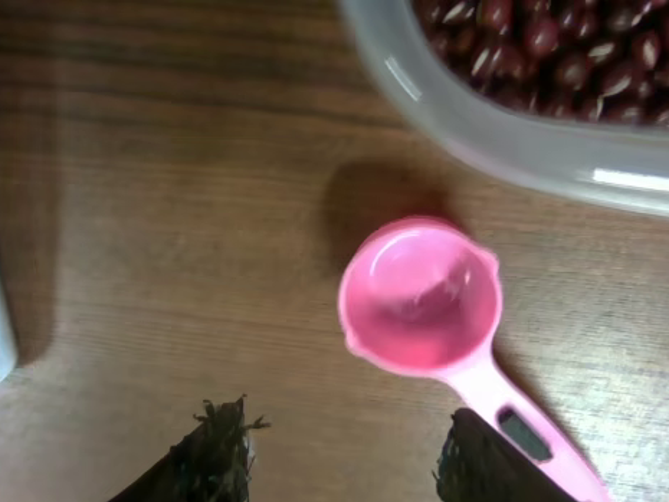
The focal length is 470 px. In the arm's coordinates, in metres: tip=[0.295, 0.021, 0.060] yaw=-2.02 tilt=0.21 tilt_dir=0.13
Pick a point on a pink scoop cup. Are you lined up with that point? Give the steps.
Pink scoop cup: pixel (420, 289)
Going straight down, the gripper lands at: (371, 327)
Gap right in the image ≈ 0.015 m
Gap up in the image ≈ 0.008 m
Image right, in the arm's axes = (cos(yaw), sin(yaw)) = (cos(-2.02), sin(-2.02)) = (-0.434, -0.901)
Image up, in the arm's axes = (-sin(yaw), cos(yaw)) = (0.901, -0.434)
Move = gap right * image right + gap up * image up = 0.015 * (-0.434, -0.901) + 0.008 * (0.901, -0.434) = (0.001, -0.017) m
New position = tip + move = (0.295, 0.021) + (0.001, -0.017) = (0.296, 0.004) m
Distance to move = sqrt(0.001^2 + (-0.017)^2) = 0.017 m
Lined up (within 0.02 m)? 0.017 < 0.02, so yes
